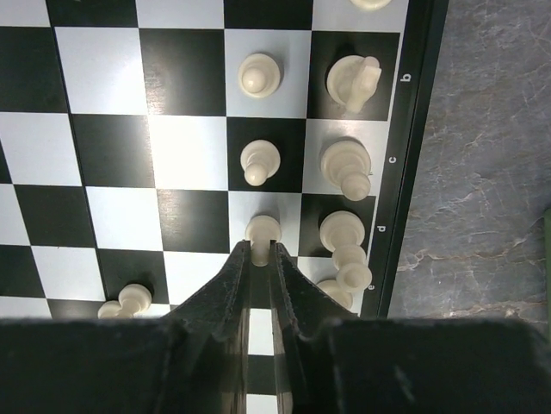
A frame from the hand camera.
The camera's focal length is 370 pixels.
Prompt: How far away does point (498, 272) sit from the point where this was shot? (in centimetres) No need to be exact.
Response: Approximately 19 centimetres

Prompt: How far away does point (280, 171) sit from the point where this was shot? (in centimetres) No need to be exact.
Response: Approximately 15 centimetres

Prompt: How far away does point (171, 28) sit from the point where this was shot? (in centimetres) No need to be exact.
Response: Approximately 13 centimetres

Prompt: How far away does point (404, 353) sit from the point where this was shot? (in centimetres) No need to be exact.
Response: Approximately 3 centimetres

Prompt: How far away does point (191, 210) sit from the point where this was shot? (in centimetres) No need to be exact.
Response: Approximately 16 centimetres

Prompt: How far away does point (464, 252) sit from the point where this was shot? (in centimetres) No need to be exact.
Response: Approximately 19 centimetres

